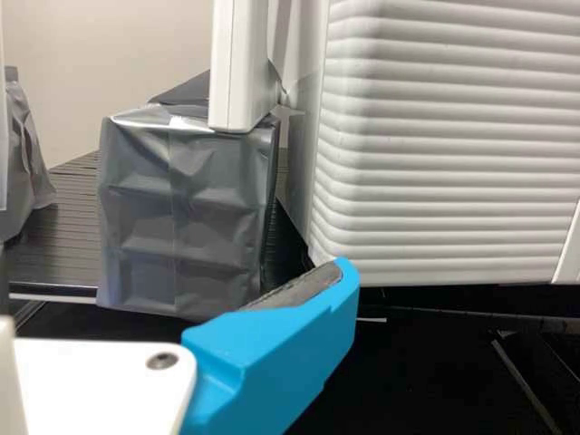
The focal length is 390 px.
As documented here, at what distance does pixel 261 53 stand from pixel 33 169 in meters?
0.270

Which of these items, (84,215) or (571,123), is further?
(84,215)

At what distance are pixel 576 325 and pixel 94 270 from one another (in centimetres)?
32.7

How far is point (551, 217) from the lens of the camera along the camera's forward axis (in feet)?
0.626

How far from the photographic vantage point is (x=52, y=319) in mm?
268

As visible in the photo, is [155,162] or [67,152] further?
[67,152]

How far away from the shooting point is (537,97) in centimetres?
17.0

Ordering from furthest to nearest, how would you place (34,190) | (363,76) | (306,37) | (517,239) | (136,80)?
(136,80) > (34,190) > (306,37) > (517,239) > (363,76)

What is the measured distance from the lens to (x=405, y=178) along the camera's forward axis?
18.0cm

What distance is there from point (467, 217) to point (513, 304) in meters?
0.118

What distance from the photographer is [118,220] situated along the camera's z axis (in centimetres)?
20.9

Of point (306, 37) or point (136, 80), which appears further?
point (136, 80)

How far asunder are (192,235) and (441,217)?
0.126m

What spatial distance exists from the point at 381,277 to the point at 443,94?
0.088 m

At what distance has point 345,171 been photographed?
0.178m

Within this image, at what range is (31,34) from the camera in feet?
2.328

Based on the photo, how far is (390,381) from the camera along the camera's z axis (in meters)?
0.311

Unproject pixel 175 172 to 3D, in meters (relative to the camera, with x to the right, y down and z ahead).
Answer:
(-0.057, -0.023, 0.197)

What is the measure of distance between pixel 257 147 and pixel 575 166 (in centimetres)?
14.5

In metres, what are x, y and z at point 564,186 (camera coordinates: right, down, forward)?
(0.127, -0.015, 0.186)

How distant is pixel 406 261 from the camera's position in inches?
7.61

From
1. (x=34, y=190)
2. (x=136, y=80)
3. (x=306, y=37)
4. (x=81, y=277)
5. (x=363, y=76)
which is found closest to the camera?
(x=363, y=76)

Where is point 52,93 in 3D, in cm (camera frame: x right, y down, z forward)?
(-43.8, -23.0, 73.9)
